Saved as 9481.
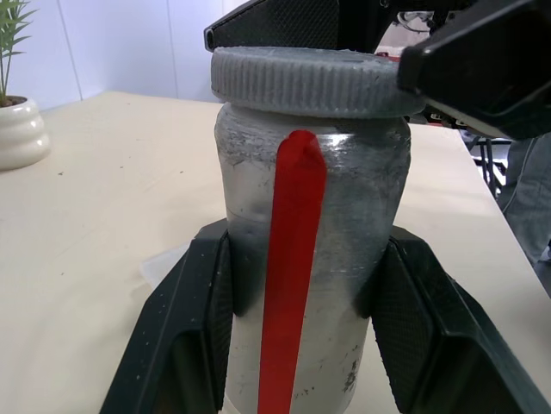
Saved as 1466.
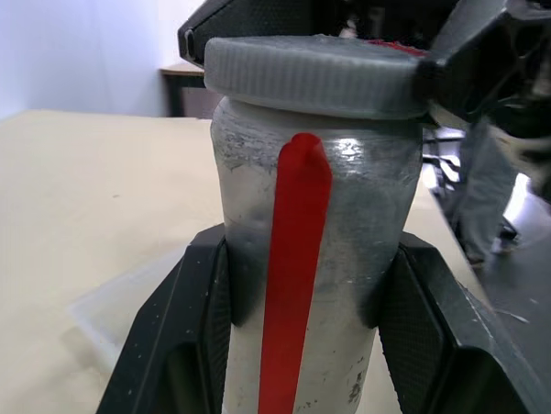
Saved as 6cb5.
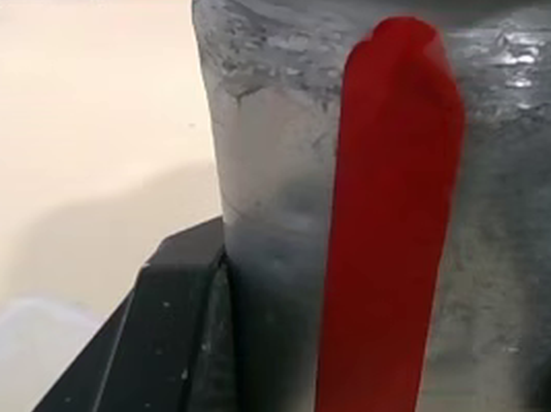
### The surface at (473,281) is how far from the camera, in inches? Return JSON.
{"value_in": 2.7}

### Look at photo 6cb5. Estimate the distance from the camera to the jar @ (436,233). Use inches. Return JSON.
{"value_in": 2.6}

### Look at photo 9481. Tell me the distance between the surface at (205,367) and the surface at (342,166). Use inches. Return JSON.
{"value_in": 1.8}

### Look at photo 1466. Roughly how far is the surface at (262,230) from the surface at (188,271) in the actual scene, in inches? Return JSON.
{"value_in": 0.7}

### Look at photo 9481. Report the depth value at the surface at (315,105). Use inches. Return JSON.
{"value_in": 2.4}

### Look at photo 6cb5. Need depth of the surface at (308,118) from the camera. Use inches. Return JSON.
{"value_in": 2.6}

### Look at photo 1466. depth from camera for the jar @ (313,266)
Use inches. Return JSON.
{"value_in": 2.8}

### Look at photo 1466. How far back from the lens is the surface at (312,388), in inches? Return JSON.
{"value_in": 3.4}

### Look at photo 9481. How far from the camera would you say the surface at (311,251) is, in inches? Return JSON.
{"value_in": 2.7}

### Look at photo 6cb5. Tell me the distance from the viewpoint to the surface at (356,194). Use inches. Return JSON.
{"value_in": 2.6}

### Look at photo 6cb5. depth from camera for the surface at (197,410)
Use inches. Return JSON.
{"value_in": 2.7}

